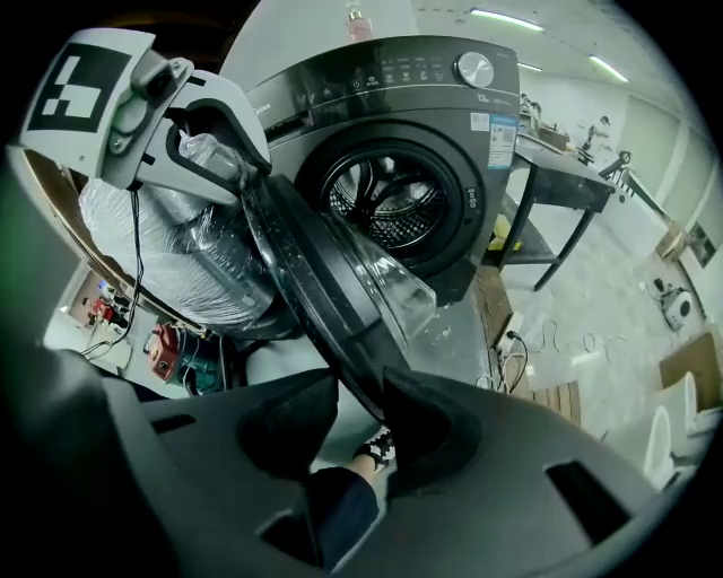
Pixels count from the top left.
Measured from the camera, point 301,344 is 815 millimetres away.
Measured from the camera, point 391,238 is 641 millimetres away.
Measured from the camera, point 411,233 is 594 millimetres away.
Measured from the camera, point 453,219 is 384 millimetres away.
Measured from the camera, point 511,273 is 999 millimetres away.
